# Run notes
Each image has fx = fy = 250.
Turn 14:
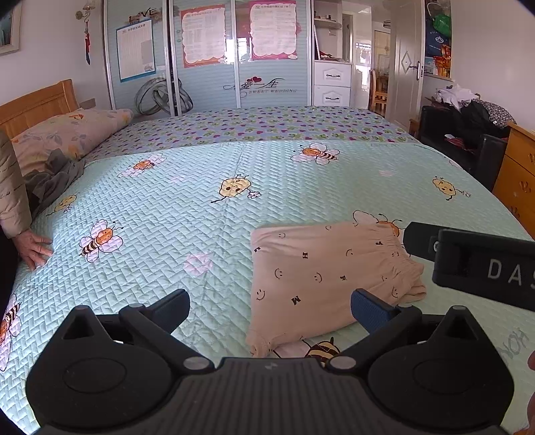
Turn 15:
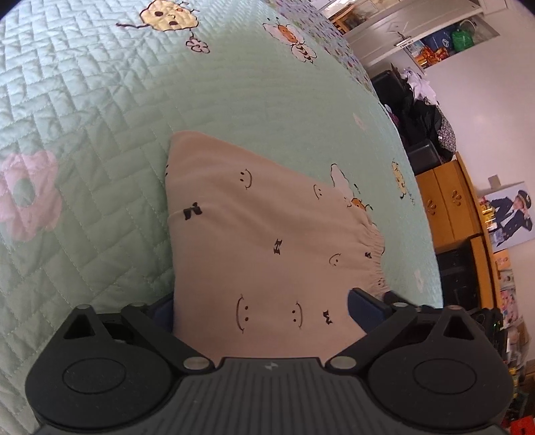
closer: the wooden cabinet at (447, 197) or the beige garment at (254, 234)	the beige garment
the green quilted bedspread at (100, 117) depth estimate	111 millimetres
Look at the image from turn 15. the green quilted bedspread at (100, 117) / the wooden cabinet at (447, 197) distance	1413 millimetres
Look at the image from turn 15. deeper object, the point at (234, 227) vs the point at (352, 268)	the point at (352, 268)
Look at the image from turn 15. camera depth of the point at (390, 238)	353 millimetres
